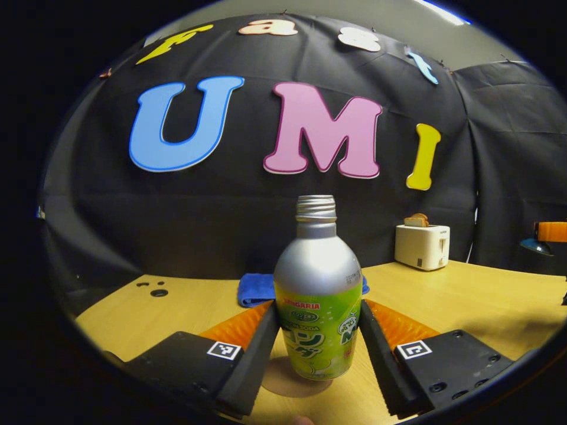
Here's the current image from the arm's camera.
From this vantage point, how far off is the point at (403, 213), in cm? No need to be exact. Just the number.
49
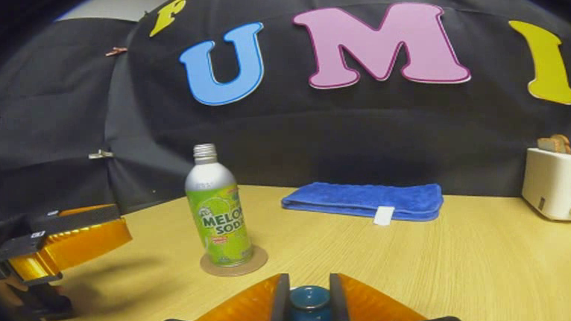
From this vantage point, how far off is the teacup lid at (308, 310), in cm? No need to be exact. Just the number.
9
